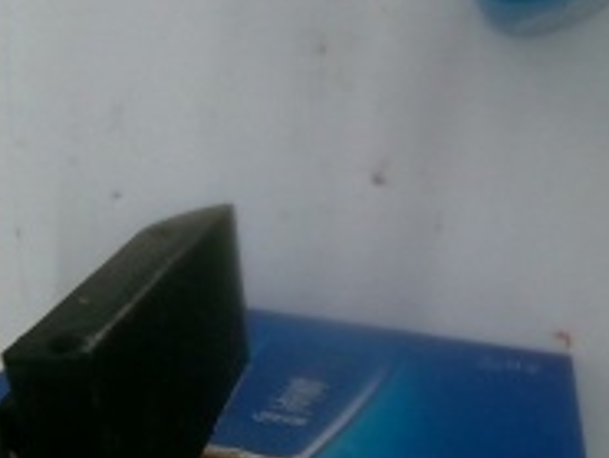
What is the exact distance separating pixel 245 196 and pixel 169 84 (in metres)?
0.075

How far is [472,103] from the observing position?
0.372 m

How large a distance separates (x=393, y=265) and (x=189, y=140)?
0.135 metres

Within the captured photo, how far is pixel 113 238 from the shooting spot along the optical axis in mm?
450

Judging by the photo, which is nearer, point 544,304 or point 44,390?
point 44,390

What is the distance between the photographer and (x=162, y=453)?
0.087 metres

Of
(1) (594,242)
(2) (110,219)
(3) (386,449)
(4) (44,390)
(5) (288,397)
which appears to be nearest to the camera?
(4) (44,390)

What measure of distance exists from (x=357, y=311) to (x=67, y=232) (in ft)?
0.590

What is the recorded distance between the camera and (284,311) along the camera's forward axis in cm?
42.8

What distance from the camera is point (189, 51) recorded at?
0.414 metres

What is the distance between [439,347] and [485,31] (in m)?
0.171

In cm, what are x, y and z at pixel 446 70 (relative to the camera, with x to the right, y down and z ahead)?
(7.5, -8.4, 37.3)

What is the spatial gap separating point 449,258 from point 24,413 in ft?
1.096

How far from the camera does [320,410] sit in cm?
30.6

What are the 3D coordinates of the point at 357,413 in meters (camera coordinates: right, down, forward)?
(0.023, 0.078, 0.302)

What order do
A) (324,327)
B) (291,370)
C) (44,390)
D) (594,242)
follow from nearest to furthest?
(44,390)
(291,370)
(594,242)
(324,327)

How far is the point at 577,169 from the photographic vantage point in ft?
1.186

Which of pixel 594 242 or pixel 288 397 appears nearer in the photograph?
pixel 288 397

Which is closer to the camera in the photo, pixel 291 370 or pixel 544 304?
pixel 291 370

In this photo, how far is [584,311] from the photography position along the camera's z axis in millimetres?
375

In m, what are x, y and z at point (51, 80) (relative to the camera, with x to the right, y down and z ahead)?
(-0.141, -0.085, 0.442)

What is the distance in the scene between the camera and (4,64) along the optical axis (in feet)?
1.473

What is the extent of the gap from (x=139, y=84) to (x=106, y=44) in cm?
2.8
